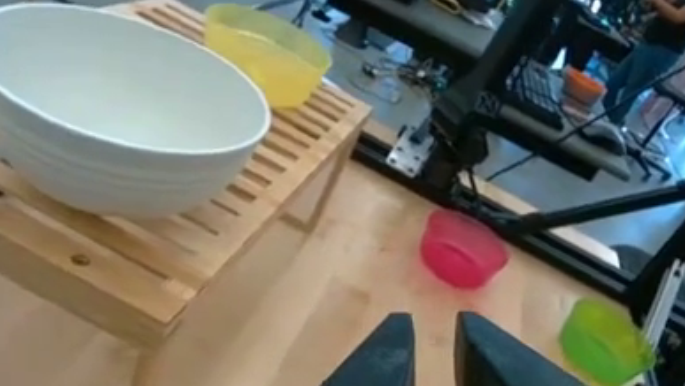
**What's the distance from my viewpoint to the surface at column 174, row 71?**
~0.382m

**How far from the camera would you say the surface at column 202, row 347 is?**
~0.489m

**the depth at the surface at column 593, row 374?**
~0.667m

